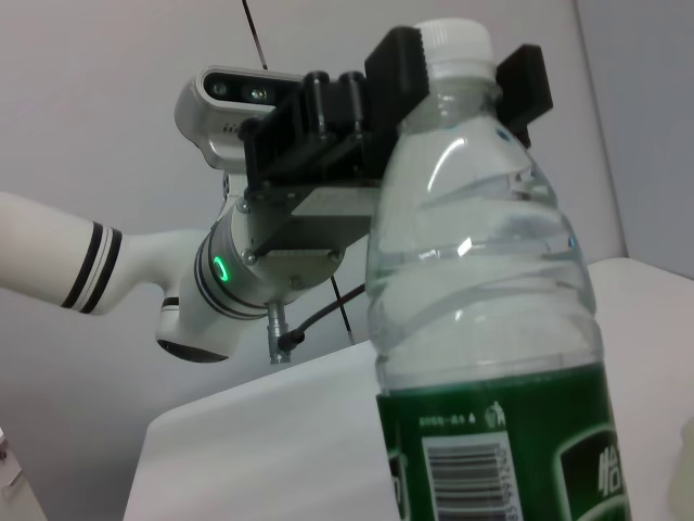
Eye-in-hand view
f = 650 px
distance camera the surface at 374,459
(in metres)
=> About 0.528 m
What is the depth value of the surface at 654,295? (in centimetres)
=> About 66.7 cm
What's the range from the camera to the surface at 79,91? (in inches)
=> About 27.4 in
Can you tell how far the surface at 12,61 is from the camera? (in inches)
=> About 26.7 in
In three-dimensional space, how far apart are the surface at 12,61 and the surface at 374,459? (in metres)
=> About 0.538 m
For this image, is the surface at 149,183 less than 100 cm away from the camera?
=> Yes
